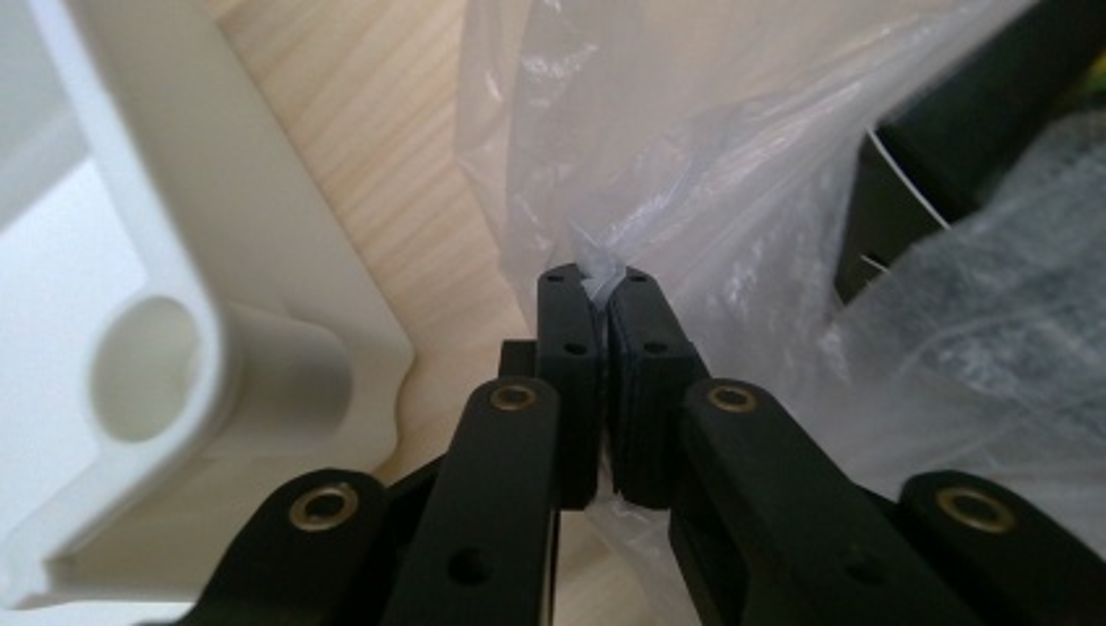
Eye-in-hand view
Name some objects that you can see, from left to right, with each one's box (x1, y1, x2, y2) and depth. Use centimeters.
white plastic bin: [0, 0, 412, 608]; 6.3 cm
black object: [180, 271, 1106, 626]; 6.2 cm

